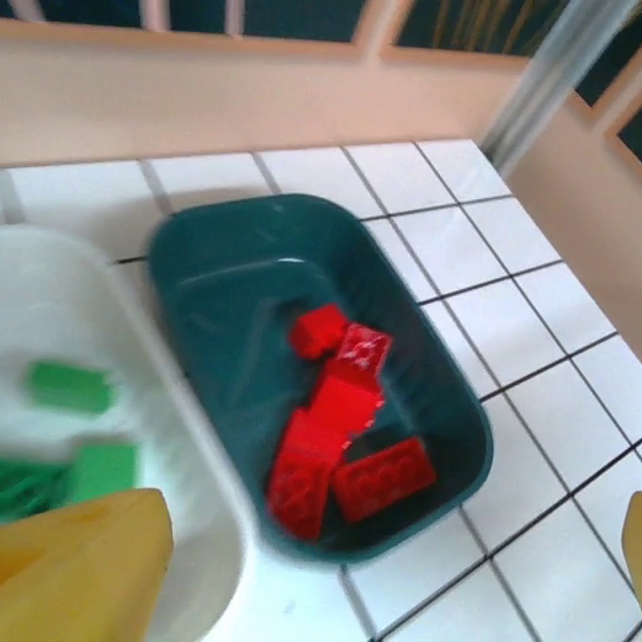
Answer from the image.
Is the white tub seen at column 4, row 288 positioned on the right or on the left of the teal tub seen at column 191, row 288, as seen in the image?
left
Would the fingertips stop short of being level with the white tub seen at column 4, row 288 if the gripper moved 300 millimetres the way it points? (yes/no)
no
